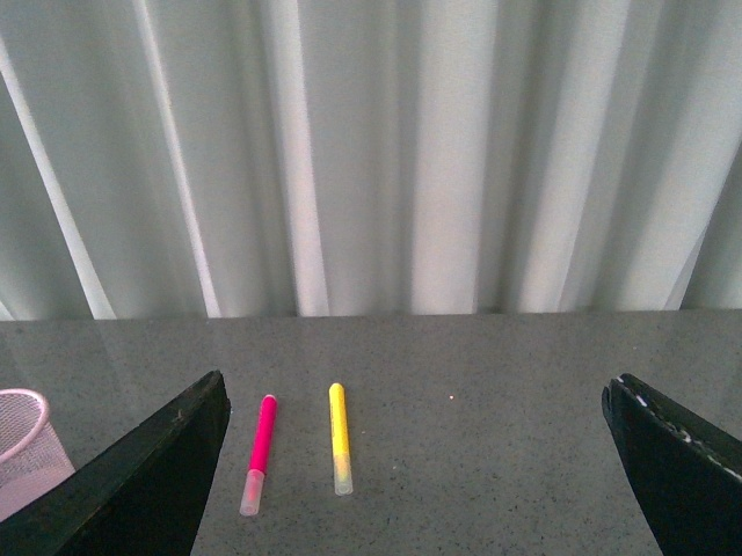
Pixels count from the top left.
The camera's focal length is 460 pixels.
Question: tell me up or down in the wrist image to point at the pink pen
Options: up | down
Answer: down

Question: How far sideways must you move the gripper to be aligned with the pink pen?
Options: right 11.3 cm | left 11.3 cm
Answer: left 11.3 cm

